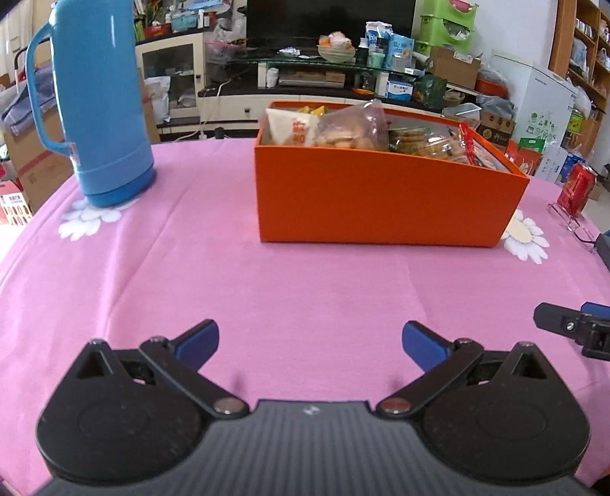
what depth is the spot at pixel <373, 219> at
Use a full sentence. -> The spot at pixel <373, 219> lies at roughly 10.5 in from the camera.
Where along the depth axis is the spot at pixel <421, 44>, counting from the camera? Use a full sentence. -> The scene depth at the spot at pixel <421, 44> is 55.6 in.
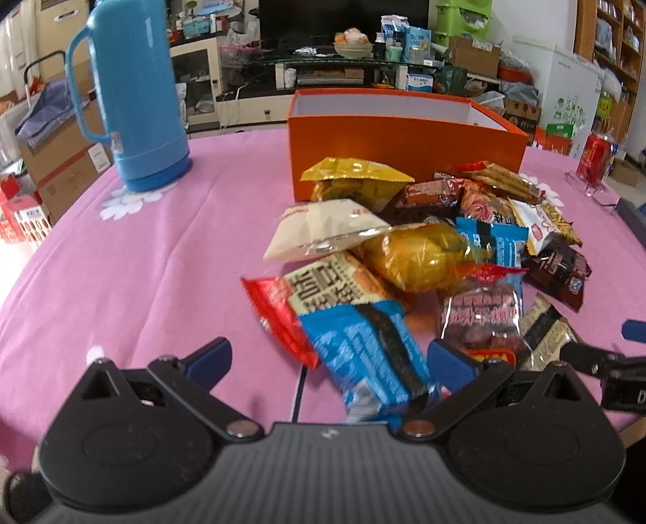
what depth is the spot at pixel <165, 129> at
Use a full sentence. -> The spot at pixel <165, 129> lies at roughly 13.9 in from the camera.
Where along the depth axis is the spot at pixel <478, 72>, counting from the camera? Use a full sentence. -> The scene depth at the spot at pixel <478, 72> is 52.6 in.
